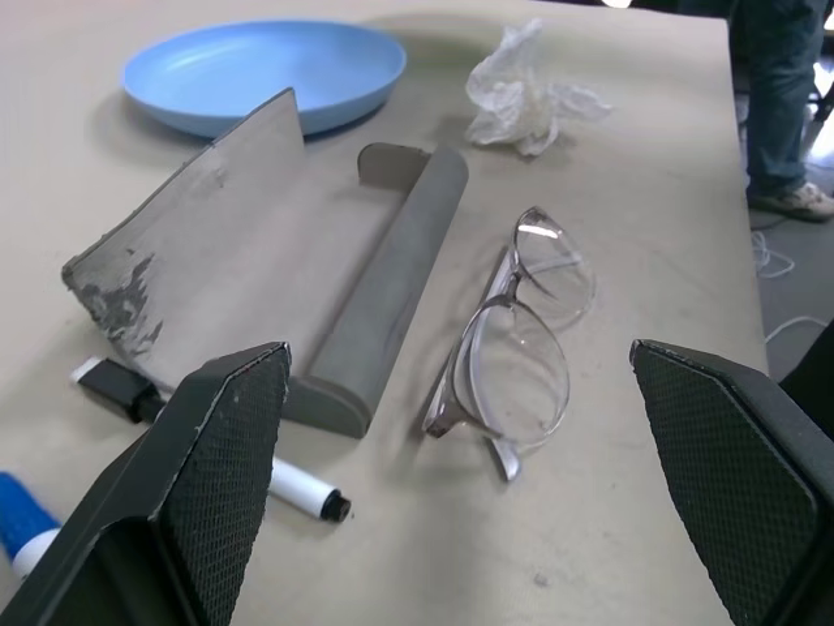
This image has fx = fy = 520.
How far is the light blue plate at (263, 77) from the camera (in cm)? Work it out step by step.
True size ≈ 17.6 cm
Opposite edges: (123, 84), (401, 72)
Apparent size = √((401 - 123)² + (84 - 72)²) = 278 px
Distance = focal length × true size / apparent size = 520 × 17.6 / 278 = 32.9 cm
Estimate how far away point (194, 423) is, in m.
0.067
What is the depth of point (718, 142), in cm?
30.6
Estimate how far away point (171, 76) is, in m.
0.351
